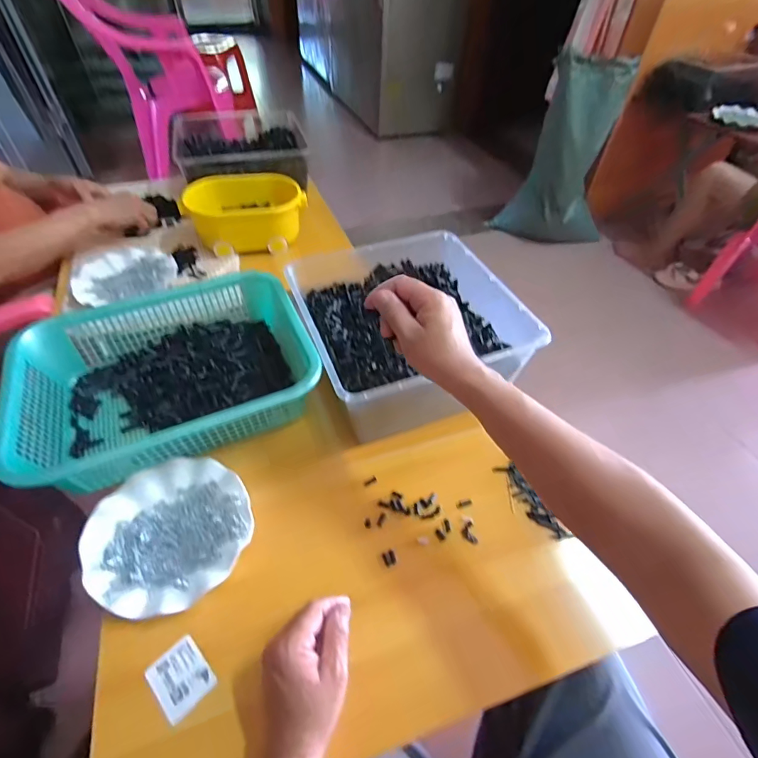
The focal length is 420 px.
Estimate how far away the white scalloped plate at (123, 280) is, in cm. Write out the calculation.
Edge pixels: (69, 287), (175, 260)
Actual size ~ 21.7 cm
Size in pixels = sqrt((175 - 69)**2 + (287 - 260)**2) = 109 px
Distance = focal length * actual size / size in pixels = 420 * 21.7 / 109 = 83.6 cm
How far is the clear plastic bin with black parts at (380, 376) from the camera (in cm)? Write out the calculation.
Edge pixels: (346, 413), (544, 324)
Actual size ~ 33.9 cm
Size in pixels = sqrt((544 - 346)**2 + (413 - 324)**2) = 217 px
Distance = focal length * actual size / size in pixels = 420 * 33.9 / 217 = 65.6 cm
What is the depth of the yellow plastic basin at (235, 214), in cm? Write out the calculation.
Edge pixels: (179, 207), (307, 200)
Actual size ~ 27.6 cm
Size in pixels = sqrt((307 - 179)**2 + (207 - 200)**2) = 128 px
Distance = focal length * actual size / size in pixels = 420 * 27.6 / 128 = 90.6 cm
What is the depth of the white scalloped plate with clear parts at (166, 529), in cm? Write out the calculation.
Edge pixels: (79, 539), (252, 538)
Actual size ~ 20.9 cm
Size in pixels = sqrt((252 - 79)**2 + (539 - 538)**2) = 173 px
Distance = focal length * actual size / size in pixels = 420 * 20.9 / 173 = 50.7 cm
